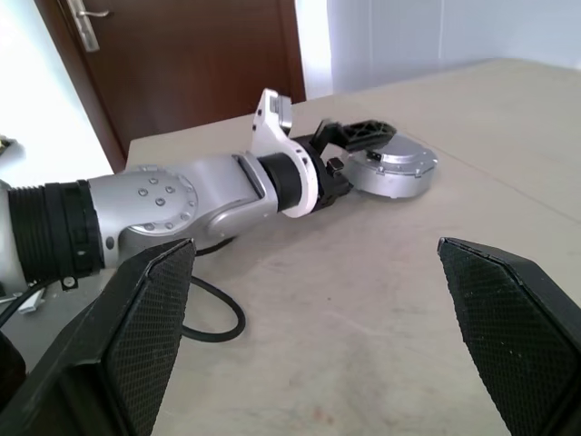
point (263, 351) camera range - 21.9 centimetres
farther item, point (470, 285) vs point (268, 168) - point (268, 168)
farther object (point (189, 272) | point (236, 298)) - point (236, 298)
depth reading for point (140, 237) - 19.6 centimetres
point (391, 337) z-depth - 21.5 centimetres
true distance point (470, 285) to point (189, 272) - 7.2 centimetres
